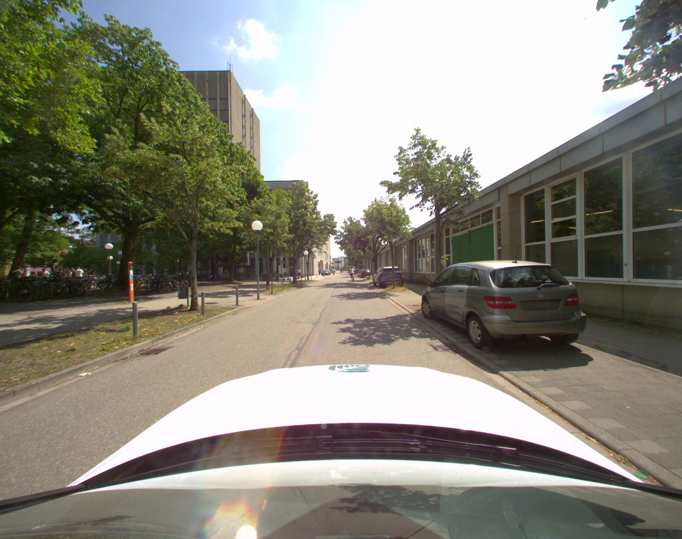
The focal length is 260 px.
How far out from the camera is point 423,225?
20.0 meters

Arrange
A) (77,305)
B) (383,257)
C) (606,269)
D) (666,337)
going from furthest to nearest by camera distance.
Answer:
(383,257) > (77,305) > (606,269) > (666,337)

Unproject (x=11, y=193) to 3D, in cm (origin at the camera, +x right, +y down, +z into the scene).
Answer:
(-1512, -333, 1155)

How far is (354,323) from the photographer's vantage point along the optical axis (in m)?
7.20

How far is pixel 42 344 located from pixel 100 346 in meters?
1.20

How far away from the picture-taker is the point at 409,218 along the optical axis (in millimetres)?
17535

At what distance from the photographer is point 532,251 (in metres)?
9.58

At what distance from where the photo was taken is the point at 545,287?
8.44 m

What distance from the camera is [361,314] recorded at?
852 centimetres

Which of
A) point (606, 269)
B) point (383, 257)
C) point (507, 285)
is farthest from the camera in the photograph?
point (383, 257)

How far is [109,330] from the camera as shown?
628 centimetres

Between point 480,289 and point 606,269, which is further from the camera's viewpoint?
point 606,269

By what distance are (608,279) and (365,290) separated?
12628mm

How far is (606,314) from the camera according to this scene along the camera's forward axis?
648 cm

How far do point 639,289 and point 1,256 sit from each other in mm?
43492

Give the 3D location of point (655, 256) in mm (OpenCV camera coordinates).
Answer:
(7780, -275, 6412)

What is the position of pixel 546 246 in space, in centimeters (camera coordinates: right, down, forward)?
(665, -69, 847)

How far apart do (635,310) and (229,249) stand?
2860 cm

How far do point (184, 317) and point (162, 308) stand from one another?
10.8ft

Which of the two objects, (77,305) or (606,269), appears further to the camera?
(77,305)

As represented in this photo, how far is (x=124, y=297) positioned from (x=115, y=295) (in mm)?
1761

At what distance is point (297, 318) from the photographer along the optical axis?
814cm

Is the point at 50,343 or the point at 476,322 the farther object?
the point at 50,343
